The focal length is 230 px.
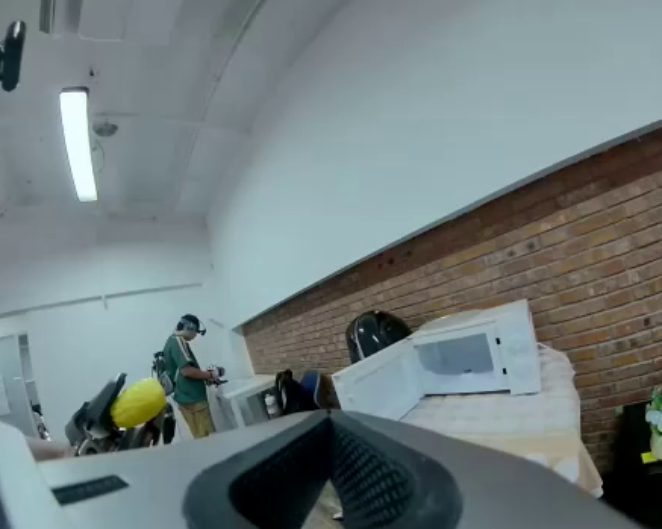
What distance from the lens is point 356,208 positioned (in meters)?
1.156

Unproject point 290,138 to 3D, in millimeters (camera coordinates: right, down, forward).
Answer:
(-286, -888, 1520)

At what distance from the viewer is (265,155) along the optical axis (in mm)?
1750

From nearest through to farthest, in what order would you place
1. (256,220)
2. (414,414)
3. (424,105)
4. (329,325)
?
(414,414), (424,105), (329,325), (256,220)

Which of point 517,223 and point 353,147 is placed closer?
point 517,223

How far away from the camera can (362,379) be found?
635 millimetres

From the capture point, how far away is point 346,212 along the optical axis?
1.205 meters

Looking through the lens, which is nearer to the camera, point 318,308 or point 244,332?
point 318,308

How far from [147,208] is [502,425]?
11.844 feet

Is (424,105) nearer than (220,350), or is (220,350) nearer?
(424,105)

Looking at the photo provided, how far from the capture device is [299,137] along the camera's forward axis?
144.8 cm

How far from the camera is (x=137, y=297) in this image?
2.252 m

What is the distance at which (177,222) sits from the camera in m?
2.797

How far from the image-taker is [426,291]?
105.0 centimetres

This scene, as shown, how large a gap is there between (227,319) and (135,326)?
1123 millimetres

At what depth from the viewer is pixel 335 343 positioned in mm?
1514

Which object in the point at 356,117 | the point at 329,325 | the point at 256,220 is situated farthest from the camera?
the point at 256,220

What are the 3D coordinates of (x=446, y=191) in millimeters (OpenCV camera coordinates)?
(449, -294, 836)

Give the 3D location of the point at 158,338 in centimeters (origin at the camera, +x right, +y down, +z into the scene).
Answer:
(-202.8, 82.0, 222.2)

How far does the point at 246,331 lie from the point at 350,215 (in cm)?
209.0

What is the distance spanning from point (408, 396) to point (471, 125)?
1045 millimetres

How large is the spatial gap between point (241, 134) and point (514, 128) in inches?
81.39

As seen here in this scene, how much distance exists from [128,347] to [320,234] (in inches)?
101.57
